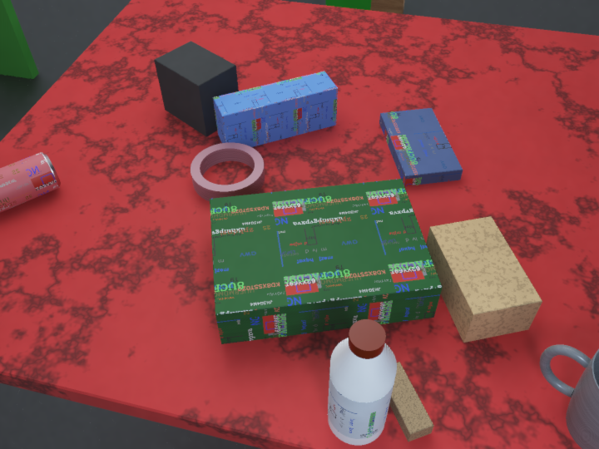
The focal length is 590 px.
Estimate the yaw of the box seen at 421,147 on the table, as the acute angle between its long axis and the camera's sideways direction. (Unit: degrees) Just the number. 81
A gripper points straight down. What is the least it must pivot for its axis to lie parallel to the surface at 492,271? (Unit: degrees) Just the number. 90
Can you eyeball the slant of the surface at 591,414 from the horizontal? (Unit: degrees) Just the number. 88
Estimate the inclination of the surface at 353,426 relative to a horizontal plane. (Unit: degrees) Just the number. 90
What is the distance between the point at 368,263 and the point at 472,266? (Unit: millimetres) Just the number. 116
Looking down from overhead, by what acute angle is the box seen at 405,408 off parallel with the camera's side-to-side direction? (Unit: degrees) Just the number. 70
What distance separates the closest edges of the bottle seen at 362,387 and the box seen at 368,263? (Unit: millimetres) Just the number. 74
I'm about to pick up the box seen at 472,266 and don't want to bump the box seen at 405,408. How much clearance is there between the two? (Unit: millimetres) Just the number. 83
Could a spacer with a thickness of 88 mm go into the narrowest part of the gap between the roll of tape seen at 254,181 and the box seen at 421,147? Yep.
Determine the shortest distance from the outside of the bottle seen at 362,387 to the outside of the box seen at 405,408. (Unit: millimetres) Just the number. 8
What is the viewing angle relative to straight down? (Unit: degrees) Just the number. 43
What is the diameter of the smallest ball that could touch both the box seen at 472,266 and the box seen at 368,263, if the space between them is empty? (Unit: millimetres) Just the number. 13
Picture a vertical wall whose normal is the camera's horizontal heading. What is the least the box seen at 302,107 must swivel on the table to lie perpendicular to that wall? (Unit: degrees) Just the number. 69
